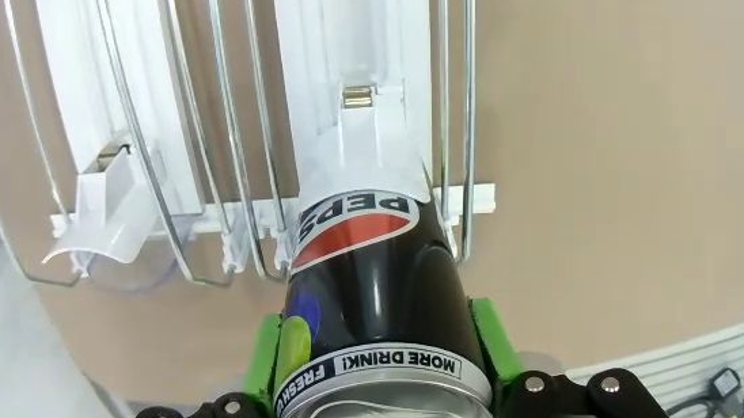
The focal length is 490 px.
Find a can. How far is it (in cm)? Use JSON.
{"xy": [382, 386], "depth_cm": 9.7}
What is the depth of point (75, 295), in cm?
28.5
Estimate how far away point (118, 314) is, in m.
0.291
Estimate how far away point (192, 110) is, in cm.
21.8
